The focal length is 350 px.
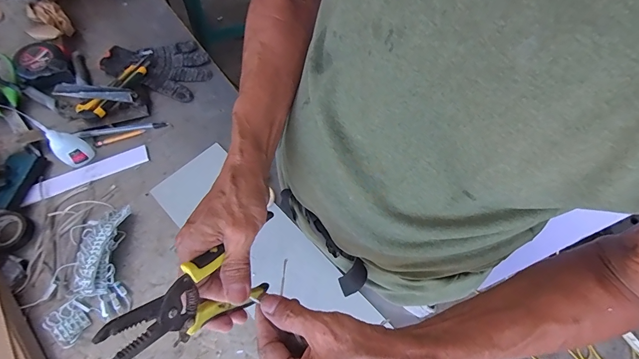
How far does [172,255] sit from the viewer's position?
0.546 meters

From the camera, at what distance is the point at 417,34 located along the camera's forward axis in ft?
0.656

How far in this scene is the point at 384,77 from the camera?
0.239 meters

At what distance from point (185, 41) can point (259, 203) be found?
22.06 inches

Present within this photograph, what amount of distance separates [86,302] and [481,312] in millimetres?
528

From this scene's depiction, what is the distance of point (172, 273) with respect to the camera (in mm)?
535

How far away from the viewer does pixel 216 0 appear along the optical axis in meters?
1.871

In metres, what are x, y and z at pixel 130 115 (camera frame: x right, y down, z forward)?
(-0.340, -0.114, 0.643)

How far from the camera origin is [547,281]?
0.961 ft

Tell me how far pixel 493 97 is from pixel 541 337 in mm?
208

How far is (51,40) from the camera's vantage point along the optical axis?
2.252ft

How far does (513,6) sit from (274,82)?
0.802 ft

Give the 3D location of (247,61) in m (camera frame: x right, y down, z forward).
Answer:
(-0.075, -0.123, 0.366)

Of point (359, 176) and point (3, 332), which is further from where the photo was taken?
point (3, 332)

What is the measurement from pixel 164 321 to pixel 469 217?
25.9 cm

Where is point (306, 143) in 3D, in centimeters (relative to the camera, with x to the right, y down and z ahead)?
(-1.2, -3.5, 34.0)

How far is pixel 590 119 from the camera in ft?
0.555

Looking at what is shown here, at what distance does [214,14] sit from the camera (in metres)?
1.834

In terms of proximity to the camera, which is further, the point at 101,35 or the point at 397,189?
the point at 101,35

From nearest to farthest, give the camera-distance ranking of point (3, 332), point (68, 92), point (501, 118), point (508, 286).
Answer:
point (501, 118), point (508, 286), point (3, 332), point (68, 92)

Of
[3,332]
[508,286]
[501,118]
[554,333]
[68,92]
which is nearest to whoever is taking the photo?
[501,118]

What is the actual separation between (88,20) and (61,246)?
47.1cm

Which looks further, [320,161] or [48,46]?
[48,46]
